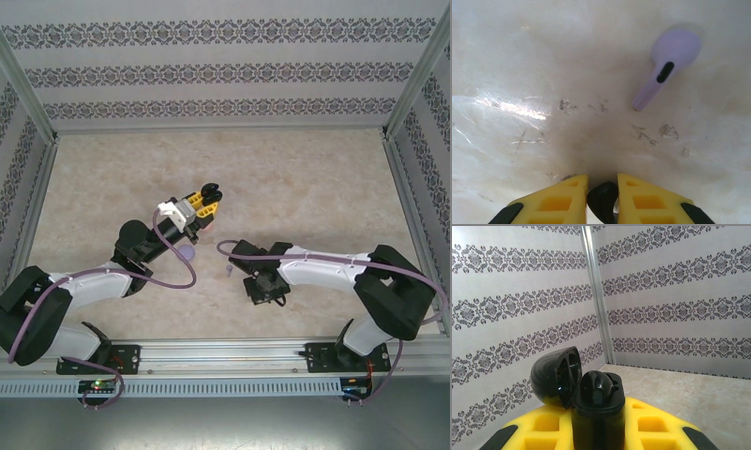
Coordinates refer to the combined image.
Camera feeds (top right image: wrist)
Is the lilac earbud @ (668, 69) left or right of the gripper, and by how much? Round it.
About 2 centimeters right.
